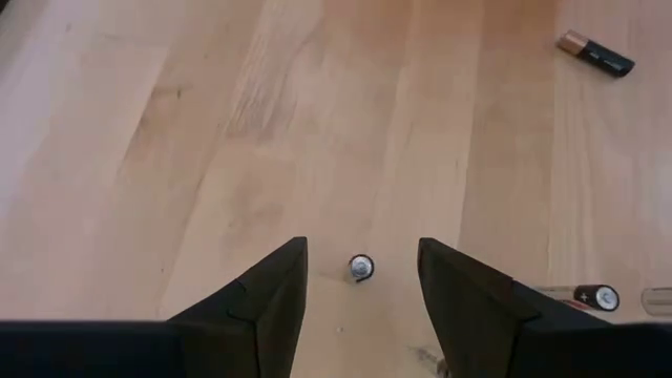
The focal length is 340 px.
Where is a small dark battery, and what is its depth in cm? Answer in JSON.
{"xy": [574, 43], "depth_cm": 21.2}
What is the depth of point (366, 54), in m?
0.213
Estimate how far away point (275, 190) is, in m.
0.187
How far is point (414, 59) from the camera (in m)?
0.213
